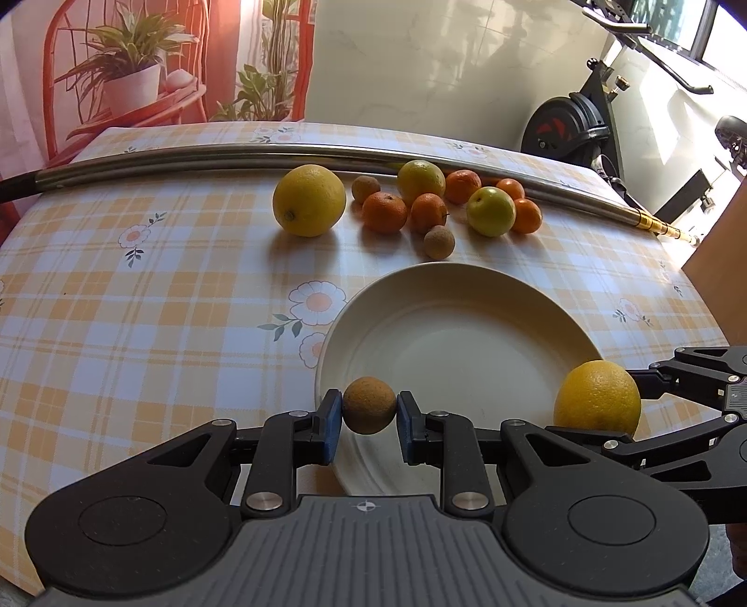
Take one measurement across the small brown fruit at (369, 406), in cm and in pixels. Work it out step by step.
Physical span ≈ 2.5 cm
Endpoints: (369, 376), (369, 434)
Span in pixels = 434 - 376 = 58 px
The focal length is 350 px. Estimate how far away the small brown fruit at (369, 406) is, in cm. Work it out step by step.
Depth = focal length · physical span / span in pixels = 350 · 2.5 / 58 = 15.1 cm
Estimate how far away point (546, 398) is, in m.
0.208
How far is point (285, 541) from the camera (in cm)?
4.9
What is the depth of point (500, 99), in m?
1.247
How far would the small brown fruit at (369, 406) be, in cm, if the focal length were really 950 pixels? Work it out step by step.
Depth = focal length · physical span / span in pixels = 950 · 2.5 / 58 = 40.9 cm
